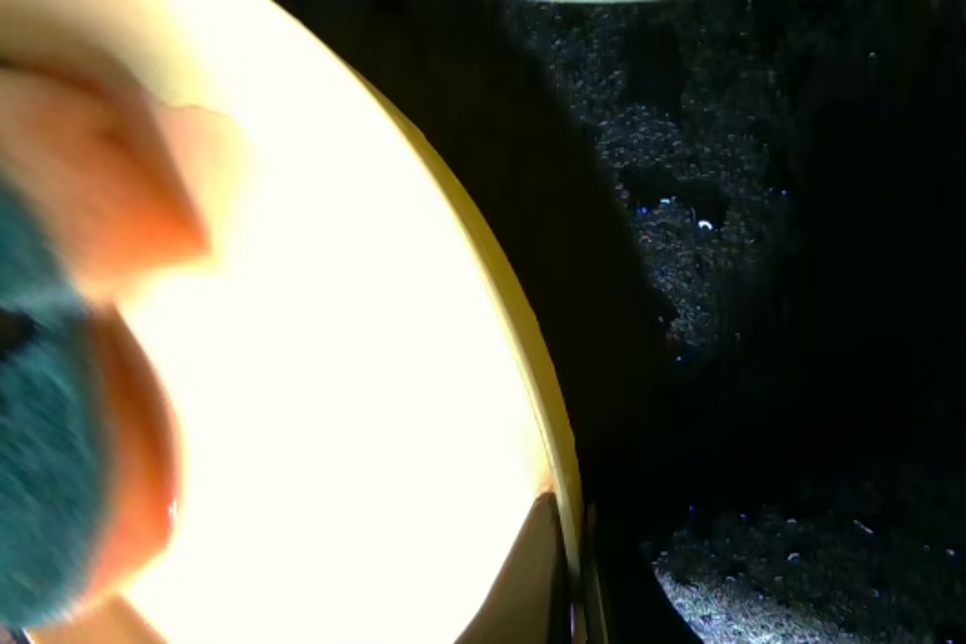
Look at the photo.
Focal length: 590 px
the dark green sponge at column 46, row 453 distance to camera:
127 mm.
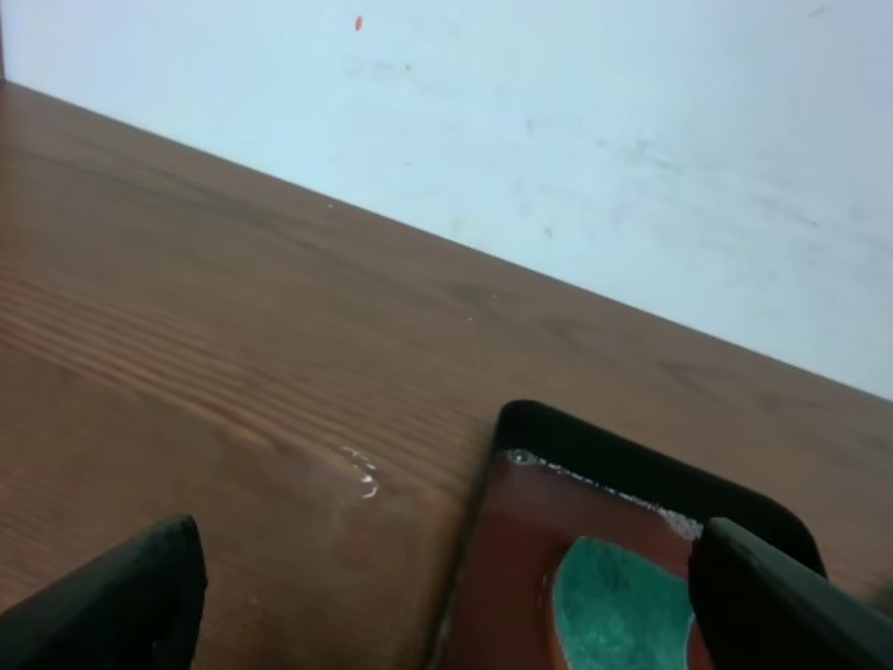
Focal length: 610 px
the green sponge at column 620, row 602 distance to camera:
264 mm.
